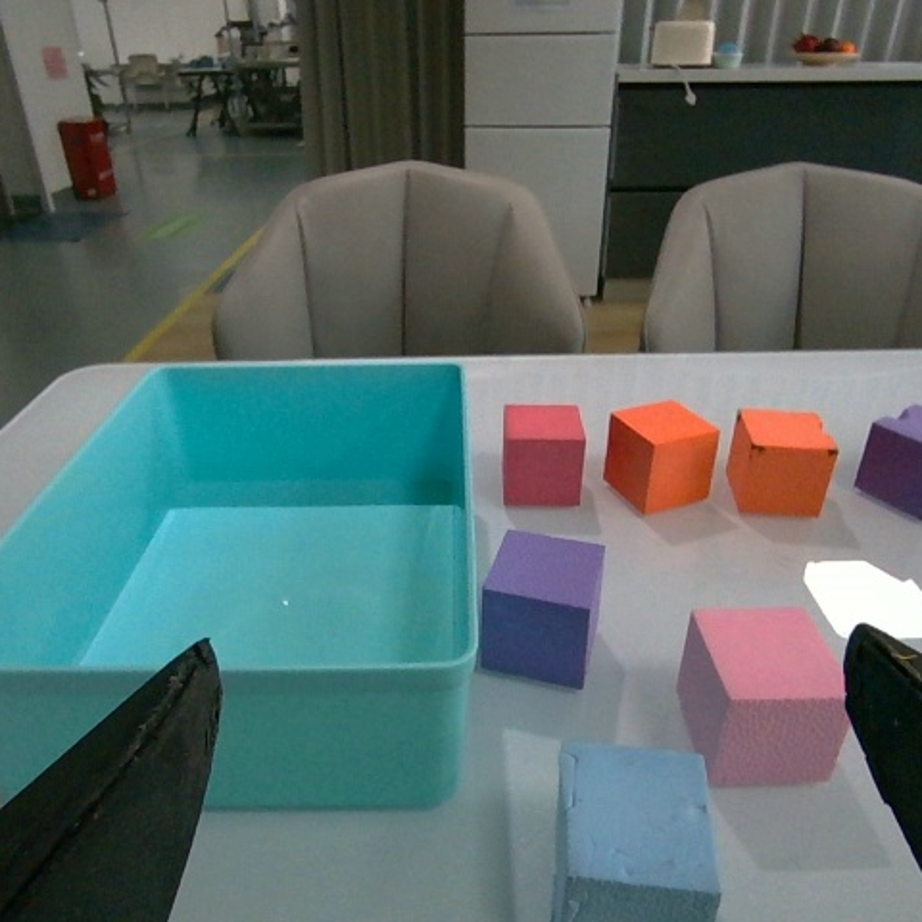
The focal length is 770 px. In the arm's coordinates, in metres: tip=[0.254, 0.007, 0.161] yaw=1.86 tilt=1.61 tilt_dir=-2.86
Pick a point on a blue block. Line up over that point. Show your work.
Blue block: at (636, 840)
Where the gripper would land: below the image
Offset right in the image ≈ 0.070 m
Offset up in the image ≈ 0.106 m
Image right, in the arm's axes = (cos(yaw), sin(yaw)) = (cos(1.86), sin(1.86)) = (-0.285, 0.958)
Image up, in the arm's axes = (-sin(yaw), cos(yaw)) = (-0.958, -0.285)
Move = offset right * image right + offset up * image up = 0.070 * (-0.285, 0.958) + 0.106 * (-0.958, -0.285) = (-0.121, 0.037) m
New position = tip + move = (0.254, 0.007) + (-0.121, 0.037) = (0.133, 0.044) m
Length of the move = sqrt((-0.121)^2 + 0.037^2) = 0.127 m
Lined up to begin with (within 0.02 m)? 0.127 >= 0.02, so no
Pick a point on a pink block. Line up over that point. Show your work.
Pink block: at (759, 682)
Where the gripper would land: below the image
Offset right in the image ≈ 0.143 m
Offset up in the image ≈ 0.183 m
Image right, in the arm's axes = (cos(yaw), sin(yaw)) = (cos(1.86), sin(1.86)) = (-0.285, 0.958)
Image up, in the arm's axes = (-sin(yaw), cos(yaw)) = (-0.958, -0.285)
Move = offset right * image right + offset up * image up = 0.143 * (-0.285, 0.958) + 0.183 * (-0.958, -0.285) = (-0.216, 0.085) m
New position = tip + move = (0.254, 0.007) + (-0.216, 0.085) = (0.038, 0.092) m
Length of the move = sqrt((-0.216)^2 + 0.085^2) = 0.232 m
Lined up to begin with (within 0.02 m)? 0.232 >= 0.02, so no
